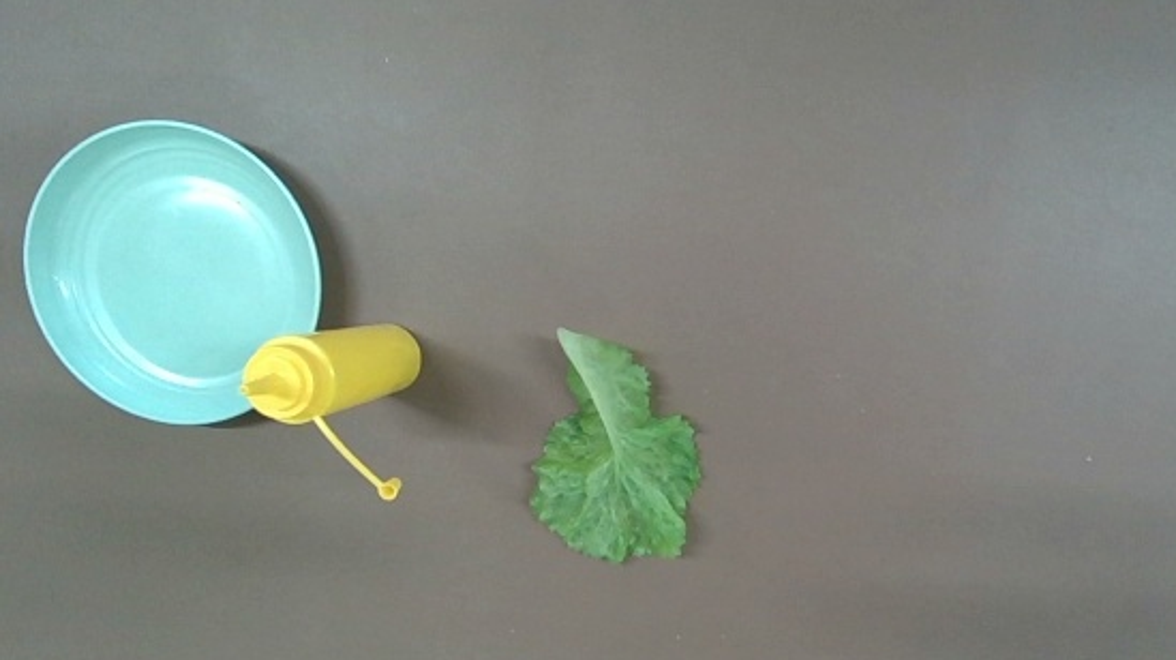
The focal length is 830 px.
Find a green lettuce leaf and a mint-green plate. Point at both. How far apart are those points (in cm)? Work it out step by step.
Green lettuce leaf: at (615, 470), depth ≈ 56.2 cm
Mint-green plate: at (168, 245), depth ≈ 55.9 cm
Difference across the image ≈ 34.1 cm
Depth difference = 56.2 − 55.9 = 0.3 cm
Total distance = √(difference across the image² + depth difference²) = √(34.1² + 0.3²) = 34.1 cm
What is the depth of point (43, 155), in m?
0.559
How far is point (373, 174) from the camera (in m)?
0.553
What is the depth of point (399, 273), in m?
0.564
